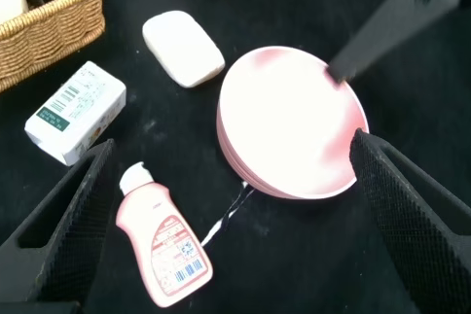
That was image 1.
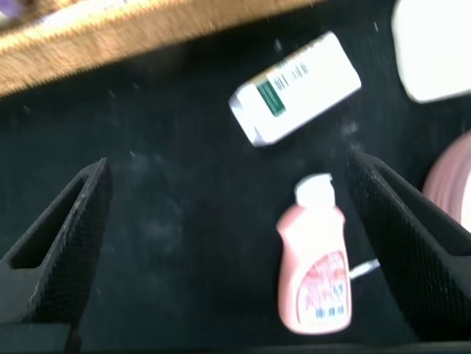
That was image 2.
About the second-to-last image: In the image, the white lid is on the left.
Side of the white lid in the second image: right.
